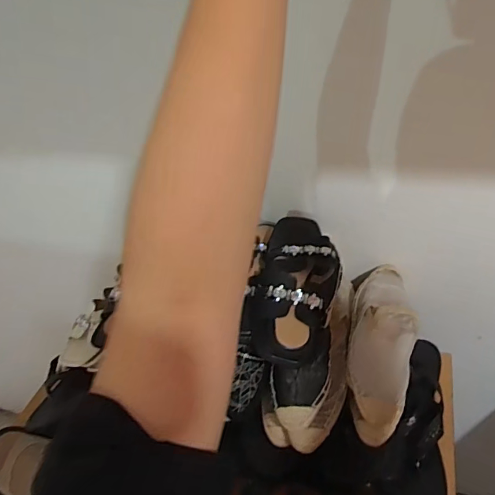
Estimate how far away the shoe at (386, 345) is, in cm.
70.1
